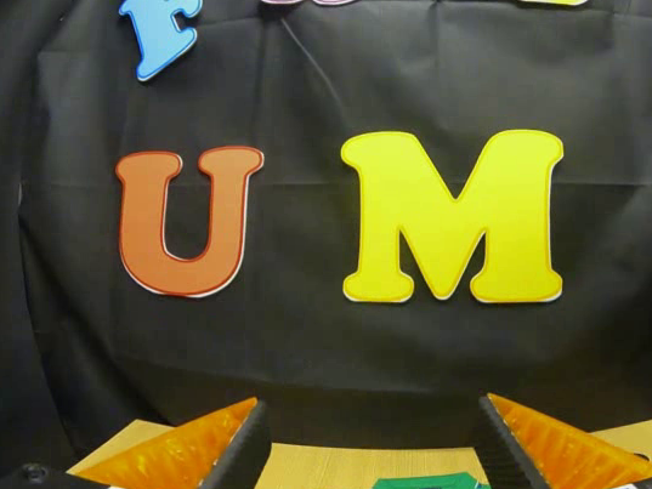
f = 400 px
What's the camera's distance to the surface at (300, 346) (cm)?
Answer:
Roughly 60.3 cm.
Estimate the camera's range to the surface at (196, 237). I need it in cm.
Answer:
Roughly 63.0 cm.
Give the 3D distance separating the surface at (227, 171) and the surface at (567, 482). I need it in cm.
Answer:
Roughly 61.4 cm.
The surface at (300, 346) and the surface at (196, 237): distance (cm)?
Answer:
Roughly 26.6 cm.
Let me know the depth of the surface at (135, 262). I need it in cm.
Answer:
Roughly 65.0 cm.
